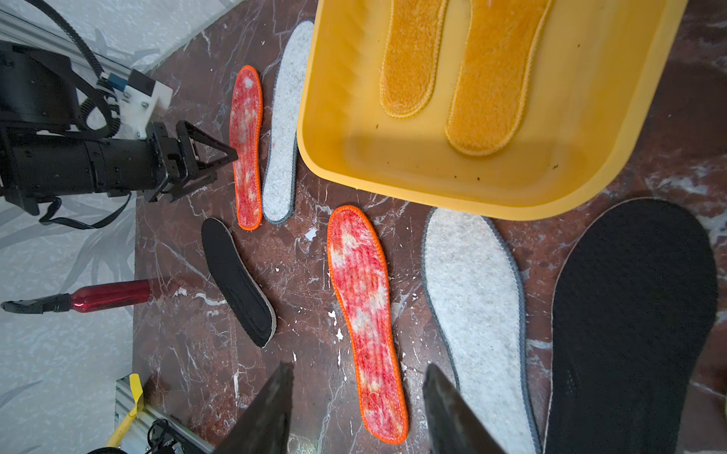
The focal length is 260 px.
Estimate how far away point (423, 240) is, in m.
0.26
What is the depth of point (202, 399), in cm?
45.4
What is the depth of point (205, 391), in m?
0.45
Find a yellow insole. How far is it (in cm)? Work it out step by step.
Position in the image: (417, 16)
Edge pixels: (384, 53), (437, 61)
Span in the image = √((437 - 384)² + (61 - 53)²) = 54 px
True span ≈ 5.6 cm
Depth = focal length · true span / span in the image = 260 · 5.6 / 54 = 27.0 cm
